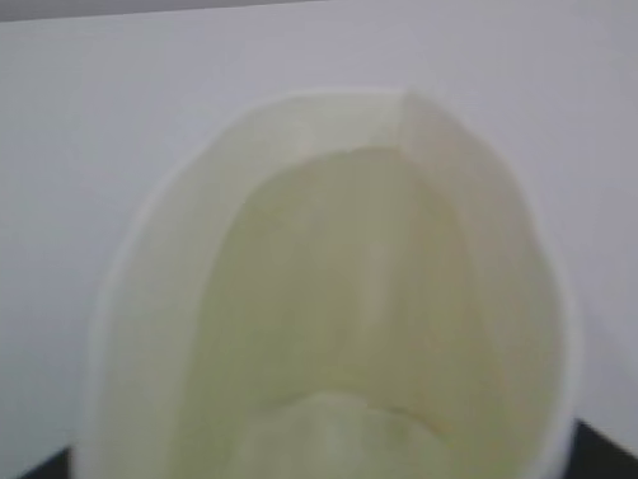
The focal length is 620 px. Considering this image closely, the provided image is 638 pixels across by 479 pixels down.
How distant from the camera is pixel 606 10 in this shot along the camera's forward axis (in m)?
0.31

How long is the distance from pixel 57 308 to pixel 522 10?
25.8cm

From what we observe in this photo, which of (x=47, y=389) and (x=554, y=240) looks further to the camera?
(x=554, y=240)

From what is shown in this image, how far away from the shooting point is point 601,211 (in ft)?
0.66

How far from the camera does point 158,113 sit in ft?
0.81

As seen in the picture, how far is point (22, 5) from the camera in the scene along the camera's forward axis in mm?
338

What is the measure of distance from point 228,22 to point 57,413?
0.21 m

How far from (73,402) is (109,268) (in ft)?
0.12

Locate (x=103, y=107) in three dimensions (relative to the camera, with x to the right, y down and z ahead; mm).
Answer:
(-87, -53, 251)

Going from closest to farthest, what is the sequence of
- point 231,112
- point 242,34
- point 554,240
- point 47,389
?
point 47,389, point 554,240, point 231,112, point 242,34

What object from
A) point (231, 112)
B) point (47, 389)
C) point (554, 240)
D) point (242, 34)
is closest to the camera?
point (47, 389)

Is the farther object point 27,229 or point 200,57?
point 200,57

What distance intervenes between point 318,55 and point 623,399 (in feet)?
0.63

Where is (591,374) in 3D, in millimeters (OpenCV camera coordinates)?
(68, 33, 159)

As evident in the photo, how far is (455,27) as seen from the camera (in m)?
0.30

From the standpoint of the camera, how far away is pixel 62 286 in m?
0.18

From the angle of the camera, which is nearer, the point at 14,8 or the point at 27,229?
the point at 27,229

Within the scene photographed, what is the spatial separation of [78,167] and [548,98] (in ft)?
0.60

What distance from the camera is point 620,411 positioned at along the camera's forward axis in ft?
0.50

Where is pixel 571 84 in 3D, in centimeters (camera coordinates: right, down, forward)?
(10.5, -6.5, 25.8)

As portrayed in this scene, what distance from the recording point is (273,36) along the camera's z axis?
11.59 inches

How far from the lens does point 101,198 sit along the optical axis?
0.21m
